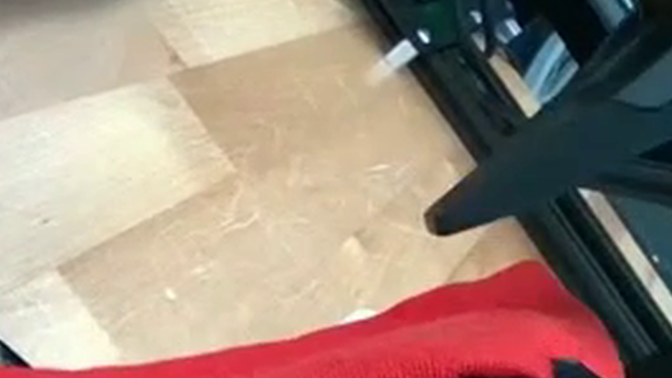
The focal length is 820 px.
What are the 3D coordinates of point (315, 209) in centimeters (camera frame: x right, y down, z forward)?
(-0.8, 0.9, 35.8)

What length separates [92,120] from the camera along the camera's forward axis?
0.959 feet

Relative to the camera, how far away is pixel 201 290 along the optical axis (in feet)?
0.928

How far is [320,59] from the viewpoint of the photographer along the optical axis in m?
0.436

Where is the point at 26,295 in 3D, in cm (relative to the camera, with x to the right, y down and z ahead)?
(-8.5, 3.0, 23.5)

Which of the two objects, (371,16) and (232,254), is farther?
(371,16)

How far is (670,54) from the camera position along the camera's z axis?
138 millimetres

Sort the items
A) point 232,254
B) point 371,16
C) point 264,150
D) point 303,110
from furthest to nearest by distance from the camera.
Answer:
point 371,16 > point 303,110 > point 264,150 > point 232,254

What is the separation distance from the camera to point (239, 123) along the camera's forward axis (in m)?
0.353

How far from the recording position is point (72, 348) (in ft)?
0.771

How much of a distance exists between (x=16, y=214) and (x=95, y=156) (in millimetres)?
42

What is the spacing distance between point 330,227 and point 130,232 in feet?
0.346

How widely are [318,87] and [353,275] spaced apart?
0.110m

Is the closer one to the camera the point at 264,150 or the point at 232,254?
the point at 232,254

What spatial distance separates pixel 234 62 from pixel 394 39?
153 millimetres

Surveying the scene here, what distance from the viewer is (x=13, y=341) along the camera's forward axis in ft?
0.737

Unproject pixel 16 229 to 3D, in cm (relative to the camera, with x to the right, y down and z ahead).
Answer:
(-9.1, 1.2, 24.6)

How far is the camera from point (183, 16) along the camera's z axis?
36.6 cm

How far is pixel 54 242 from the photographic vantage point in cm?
25.2

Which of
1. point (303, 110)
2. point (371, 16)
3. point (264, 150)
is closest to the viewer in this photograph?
point (264, 150)

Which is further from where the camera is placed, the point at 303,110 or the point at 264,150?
the point at 303,110

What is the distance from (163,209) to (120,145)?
0.026m
